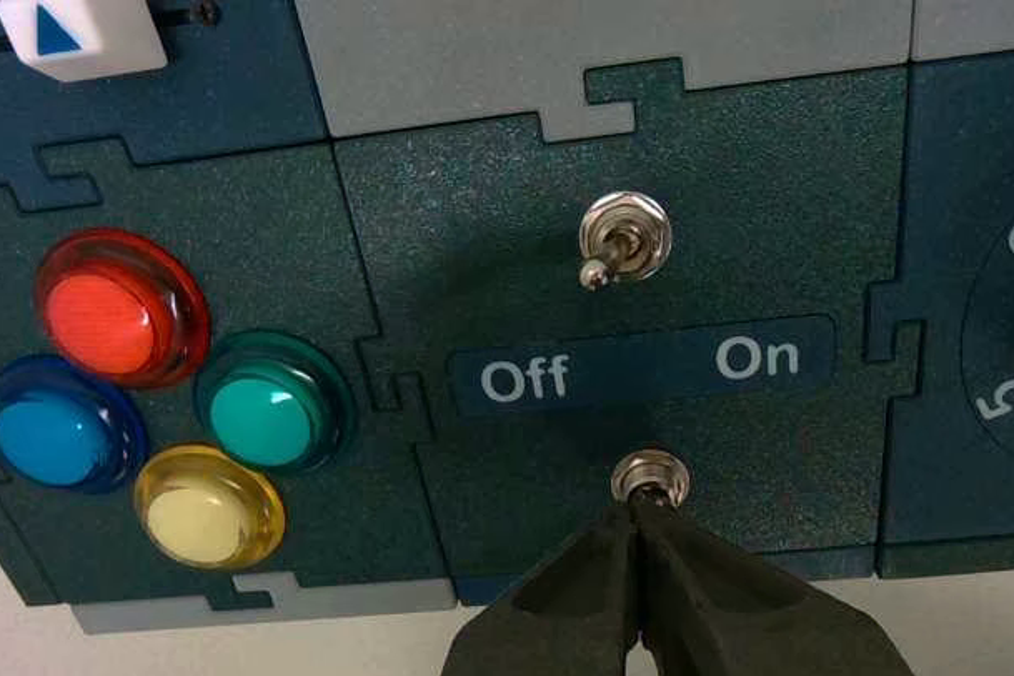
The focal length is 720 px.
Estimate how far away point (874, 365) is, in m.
0.142
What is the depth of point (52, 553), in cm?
17.1
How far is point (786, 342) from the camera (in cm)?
14.0
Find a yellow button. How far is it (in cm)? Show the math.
Location: (208, 507)
Endpoints: (140, 471), (274, 550)
Size in the image = √((274 − 140)² + (550 − 471)²) = 156 px
Real size ≈ 3.3 cm
Depth = focal length × real size ÷ size in the image = 720 × 3.3 ÷ 156 = 15.2 cm
